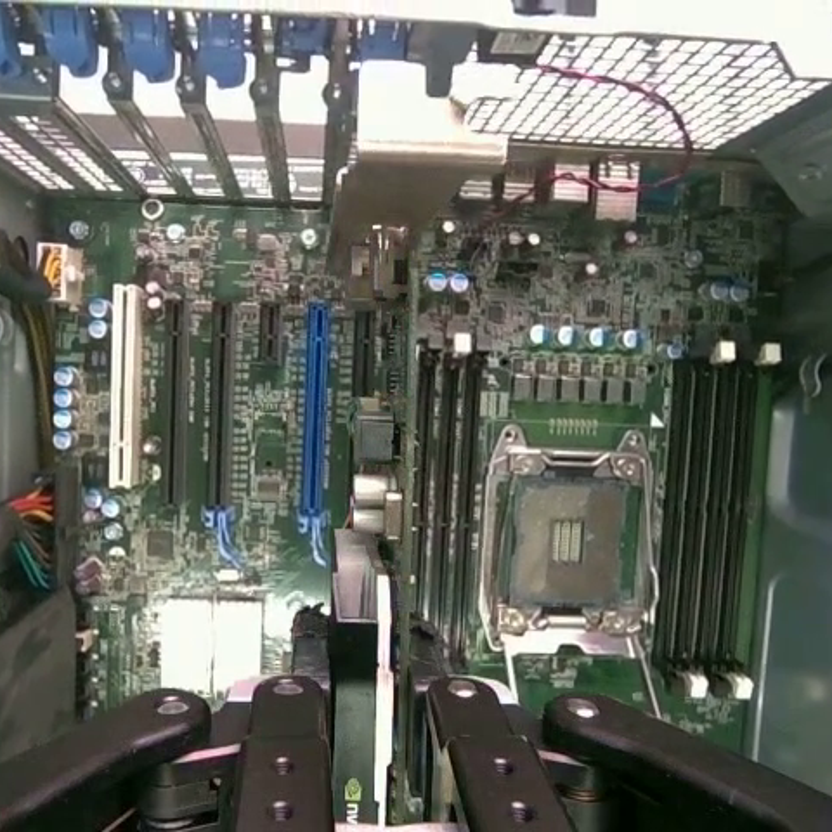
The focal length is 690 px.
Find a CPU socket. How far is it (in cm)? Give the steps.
Location: (567, 539)
Opposite edges: (565, 448), (565, 626)
Size in pixels = 626 - 448 = 178 px
Physical size ≈ 8.0 cm
Distance = focal length · physical size / size in pixels = 690 · 8.0 / 178 = 31.0 cm
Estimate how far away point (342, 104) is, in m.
0.19
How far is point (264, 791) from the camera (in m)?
0.08
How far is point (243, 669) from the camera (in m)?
0.30
